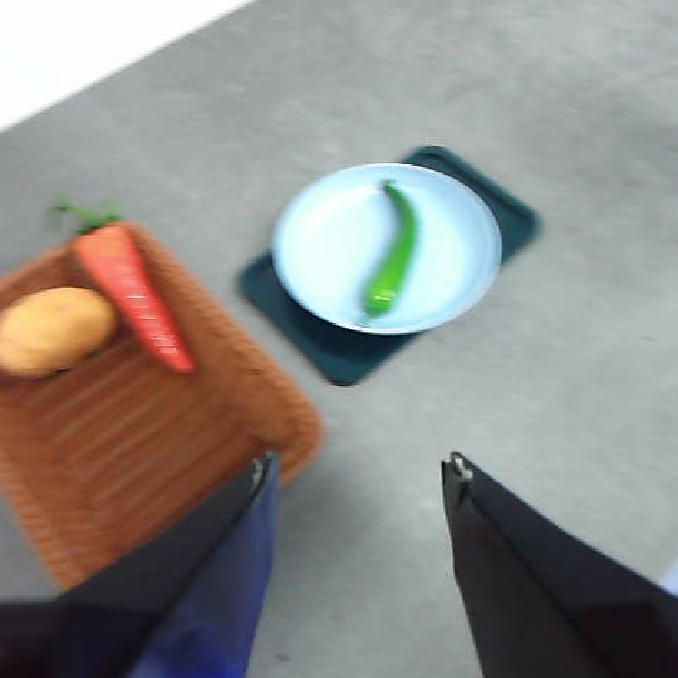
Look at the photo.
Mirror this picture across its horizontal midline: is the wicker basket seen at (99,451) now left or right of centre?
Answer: Left
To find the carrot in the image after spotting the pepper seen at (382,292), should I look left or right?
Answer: Left
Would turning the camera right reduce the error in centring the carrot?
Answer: No
